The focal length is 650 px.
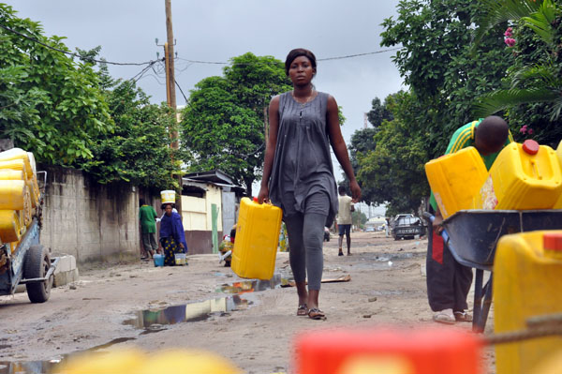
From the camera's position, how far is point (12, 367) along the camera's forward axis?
3.94m

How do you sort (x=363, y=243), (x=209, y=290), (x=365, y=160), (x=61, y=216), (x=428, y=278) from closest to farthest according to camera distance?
(x=428, y=278) < (x=209, y=290) < (x=61, y=216) < (x=363, y=243) < (x=365, y=160)

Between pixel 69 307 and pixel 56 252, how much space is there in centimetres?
768

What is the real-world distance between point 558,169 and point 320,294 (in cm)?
428

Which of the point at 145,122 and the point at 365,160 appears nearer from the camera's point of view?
the point at 145,122

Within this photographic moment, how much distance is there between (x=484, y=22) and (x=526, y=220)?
7.92m

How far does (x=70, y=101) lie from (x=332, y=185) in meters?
9.28

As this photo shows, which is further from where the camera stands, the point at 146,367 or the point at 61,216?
the point at 61,216

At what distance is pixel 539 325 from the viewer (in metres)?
1.15

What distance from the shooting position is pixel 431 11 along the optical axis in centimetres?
1853

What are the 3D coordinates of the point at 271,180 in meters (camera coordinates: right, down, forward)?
(-0.08, -0.06, 5.54)

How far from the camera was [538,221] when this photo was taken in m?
3.36

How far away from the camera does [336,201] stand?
5.36 meters

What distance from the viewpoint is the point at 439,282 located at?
4855mm

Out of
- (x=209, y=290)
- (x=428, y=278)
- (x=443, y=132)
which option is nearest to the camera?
(x=428, y=278)

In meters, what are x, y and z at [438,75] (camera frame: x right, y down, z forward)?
(4.35, -3.07, 17.95)

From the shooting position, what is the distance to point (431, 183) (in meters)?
4.01

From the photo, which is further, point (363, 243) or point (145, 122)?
point (363, 243)

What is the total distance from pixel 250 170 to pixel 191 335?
131 feet

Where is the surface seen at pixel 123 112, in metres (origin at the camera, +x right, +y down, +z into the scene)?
(-4.71, -2.21, 19.42)

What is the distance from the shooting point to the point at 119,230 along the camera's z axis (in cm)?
1906

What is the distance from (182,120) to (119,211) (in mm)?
26577

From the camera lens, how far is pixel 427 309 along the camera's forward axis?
223 inches
